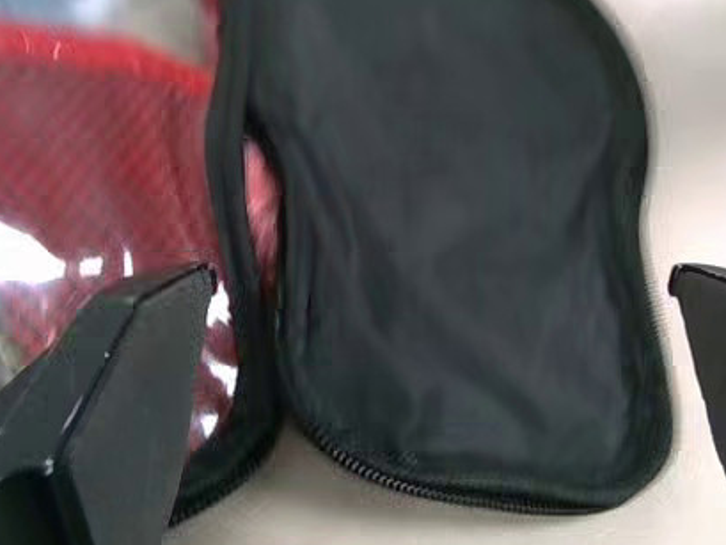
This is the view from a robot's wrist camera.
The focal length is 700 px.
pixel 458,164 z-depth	23.1 centimeters
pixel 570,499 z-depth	17.4 centimeters
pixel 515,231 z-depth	21.8 centimeters
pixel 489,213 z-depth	22.0 centimeters
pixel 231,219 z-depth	17.1 centimeters
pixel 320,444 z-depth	16.6 centimeters
